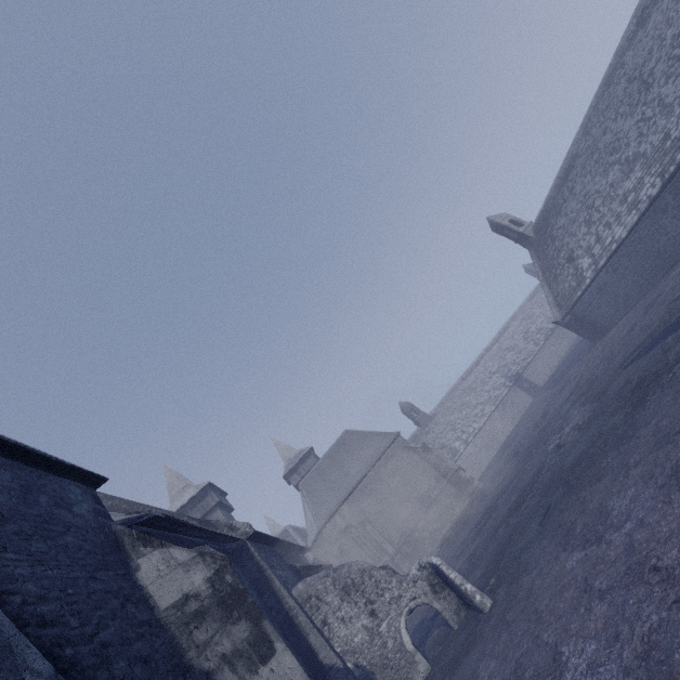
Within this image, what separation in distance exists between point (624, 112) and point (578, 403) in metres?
17.0

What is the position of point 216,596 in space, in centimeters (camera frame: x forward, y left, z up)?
(545, 195, -404)

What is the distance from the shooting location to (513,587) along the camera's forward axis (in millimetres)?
9184

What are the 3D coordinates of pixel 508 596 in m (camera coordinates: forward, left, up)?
(9.12, -4.44, -6.75)

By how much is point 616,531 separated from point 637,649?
2703 millimetres

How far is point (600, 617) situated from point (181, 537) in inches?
373

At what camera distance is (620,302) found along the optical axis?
22.9 metres

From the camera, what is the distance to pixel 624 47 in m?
19.9

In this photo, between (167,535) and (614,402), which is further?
(614,402)

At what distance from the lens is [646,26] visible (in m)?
18.4

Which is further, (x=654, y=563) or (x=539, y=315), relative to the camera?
(x=539, y=315)

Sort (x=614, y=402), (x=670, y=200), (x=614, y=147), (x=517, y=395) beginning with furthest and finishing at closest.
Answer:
(x=517, y=395) → (x=614, y=147) → (x=670, y=200) → (x=614, y=402)

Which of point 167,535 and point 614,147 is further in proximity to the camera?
point 614,147

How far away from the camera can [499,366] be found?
4807 centimetres

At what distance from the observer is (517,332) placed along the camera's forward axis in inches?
2060

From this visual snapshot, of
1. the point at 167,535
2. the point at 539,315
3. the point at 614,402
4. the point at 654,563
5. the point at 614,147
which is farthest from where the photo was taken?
the point at 539,315

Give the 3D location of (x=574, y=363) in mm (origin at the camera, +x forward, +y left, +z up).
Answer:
(29997, -20284, -2024)

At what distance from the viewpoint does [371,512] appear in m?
27.5

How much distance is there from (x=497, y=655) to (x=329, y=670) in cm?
577

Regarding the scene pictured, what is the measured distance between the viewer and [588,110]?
22.9 m

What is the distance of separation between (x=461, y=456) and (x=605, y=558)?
35299 millimetres

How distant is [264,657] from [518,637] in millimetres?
5526

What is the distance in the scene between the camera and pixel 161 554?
18.3 ft
